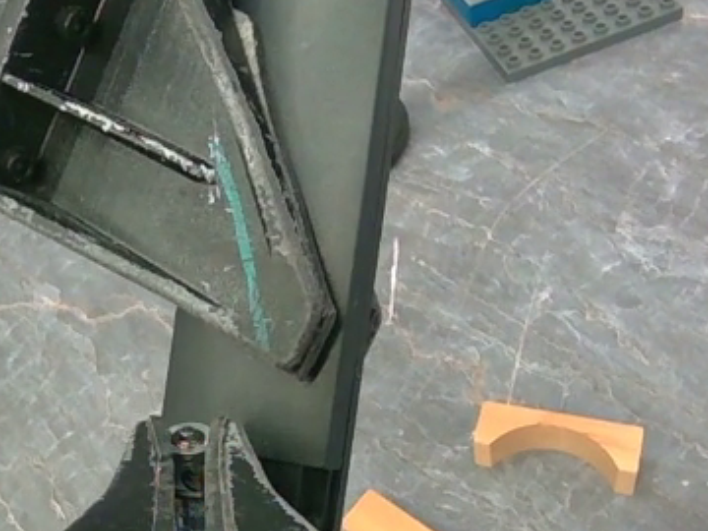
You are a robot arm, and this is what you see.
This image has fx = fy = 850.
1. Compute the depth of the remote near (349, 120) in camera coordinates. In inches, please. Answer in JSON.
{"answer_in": 6.1}
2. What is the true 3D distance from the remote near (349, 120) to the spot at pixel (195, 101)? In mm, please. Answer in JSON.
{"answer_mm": 29}
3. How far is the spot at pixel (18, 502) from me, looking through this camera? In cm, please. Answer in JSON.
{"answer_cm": 47.7}
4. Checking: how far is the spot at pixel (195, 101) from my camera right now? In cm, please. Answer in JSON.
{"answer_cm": 15.9}
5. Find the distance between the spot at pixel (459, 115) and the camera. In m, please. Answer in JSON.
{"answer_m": 0.637}
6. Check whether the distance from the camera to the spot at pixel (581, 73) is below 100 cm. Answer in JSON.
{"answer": true}
